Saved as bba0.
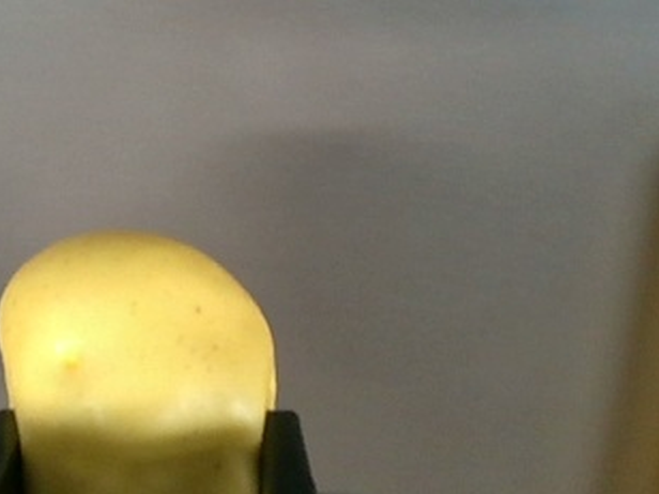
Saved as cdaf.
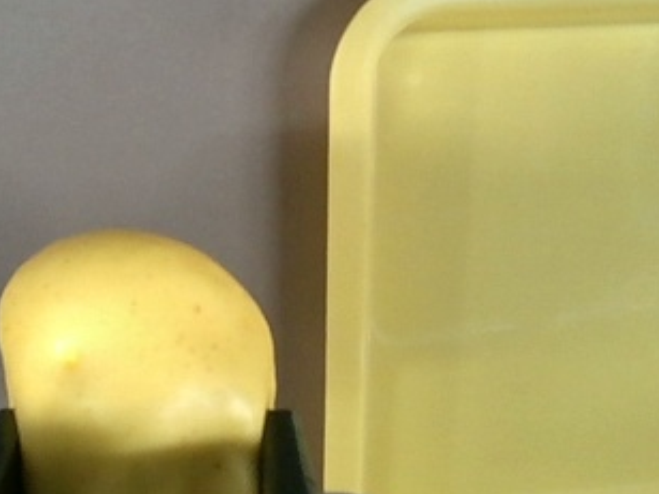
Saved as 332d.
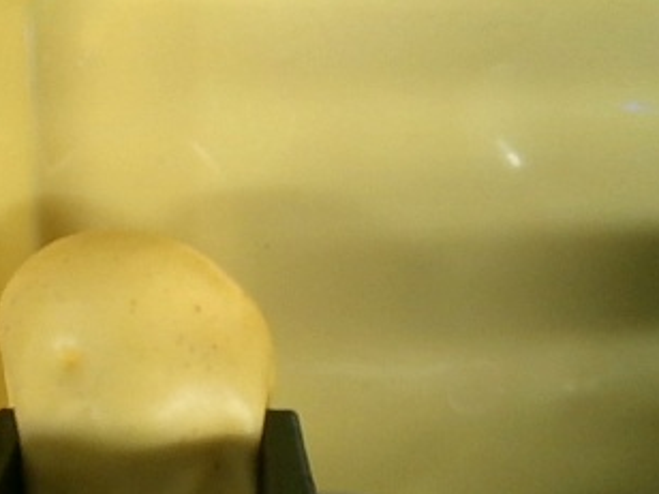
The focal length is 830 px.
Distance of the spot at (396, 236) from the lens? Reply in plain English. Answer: The depth is 213 millimetres.
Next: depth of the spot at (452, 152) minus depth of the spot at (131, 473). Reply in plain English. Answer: Just about 85 millimetres.
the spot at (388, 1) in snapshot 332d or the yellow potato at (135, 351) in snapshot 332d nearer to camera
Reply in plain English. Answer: It looks like the yellow potato at (135, 351) in snapshot 332d is nearer.
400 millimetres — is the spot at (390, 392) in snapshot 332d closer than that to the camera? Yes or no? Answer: Yes.
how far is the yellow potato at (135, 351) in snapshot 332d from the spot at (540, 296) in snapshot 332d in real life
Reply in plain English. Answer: They're about 132 millimetres apart.
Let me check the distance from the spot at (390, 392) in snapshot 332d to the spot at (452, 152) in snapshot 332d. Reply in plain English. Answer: roughly 65 millimetres
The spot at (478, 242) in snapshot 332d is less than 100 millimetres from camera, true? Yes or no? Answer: No.
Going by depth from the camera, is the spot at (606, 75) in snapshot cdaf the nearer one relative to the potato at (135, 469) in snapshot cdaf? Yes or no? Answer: No.
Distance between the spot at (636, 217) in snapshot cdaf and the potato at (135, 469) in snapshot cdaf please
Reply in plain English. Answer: They're about 260 millimetres apart.
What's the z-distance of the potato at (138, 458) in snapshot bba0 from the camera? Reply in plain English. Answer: Roughly 129 millimetres from the viewpoint.
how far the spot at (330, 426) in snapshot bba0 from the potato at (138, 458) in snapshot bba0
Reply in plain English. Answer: I'd say 196 millimetres.
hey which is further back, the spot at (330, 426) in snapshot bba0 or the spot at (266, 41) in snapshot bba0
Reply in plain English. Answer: Looks like the spot at (330, 426) in snapshot bba0.
